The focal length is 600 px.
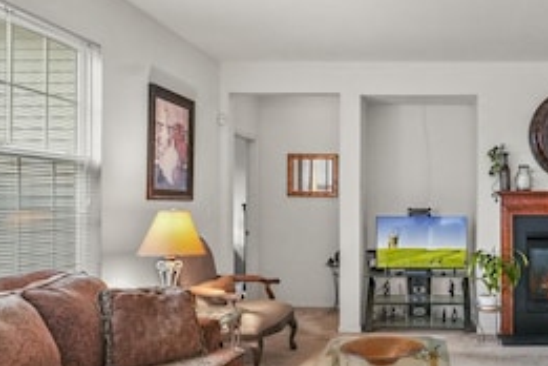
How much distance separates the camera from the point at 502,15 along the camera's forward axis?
157 inches

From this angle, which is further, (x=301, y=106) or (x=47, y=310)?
(x=301, y=106)

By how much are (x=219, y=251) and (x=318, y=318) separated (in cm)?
132

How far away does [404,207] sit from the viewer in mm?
6401

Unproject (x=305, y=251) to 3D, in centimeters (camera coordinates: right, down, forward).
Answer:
(40, 78, 690)

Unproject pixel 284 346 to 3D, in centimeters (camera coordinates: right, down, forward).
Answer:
(13, 141, 523)

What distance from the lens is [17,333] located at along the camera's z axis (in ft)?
8.76

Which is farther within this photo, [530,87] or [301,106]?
[301,106]

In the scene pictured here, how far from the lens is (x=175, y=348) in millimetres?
3237

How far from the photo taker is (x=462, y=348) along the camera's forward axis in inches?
192

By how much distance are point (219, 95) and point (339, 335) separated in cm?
253

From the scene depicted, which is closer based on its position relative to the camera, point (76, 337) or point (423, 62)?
point (76, 337)

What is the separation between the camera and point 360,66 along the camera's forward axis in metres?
5.67

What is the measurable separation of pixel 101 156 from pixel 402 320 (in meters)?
3.36

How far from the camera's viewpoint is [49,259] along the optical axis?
3.76 metres

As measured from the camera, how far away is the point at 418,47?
500 cm

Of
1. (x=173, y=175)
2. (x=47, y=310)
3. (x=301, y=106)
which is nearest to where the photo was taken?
(x=47, y=310)

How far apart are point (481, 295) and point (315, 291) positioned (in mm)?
2151

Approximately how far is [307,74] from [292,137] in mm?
1265

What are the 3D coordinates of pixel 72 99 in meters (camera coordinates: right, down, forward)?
(-1.14, -0.49, 4.02)

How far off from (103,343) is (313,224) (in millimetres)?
3927

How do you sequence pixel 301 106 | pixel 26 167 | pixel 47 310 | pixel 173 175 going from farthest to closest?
pixel 301 106, pixel 173 175, pixel 26 167, pixel 47 310

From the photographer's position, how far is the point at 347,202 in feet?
18.6
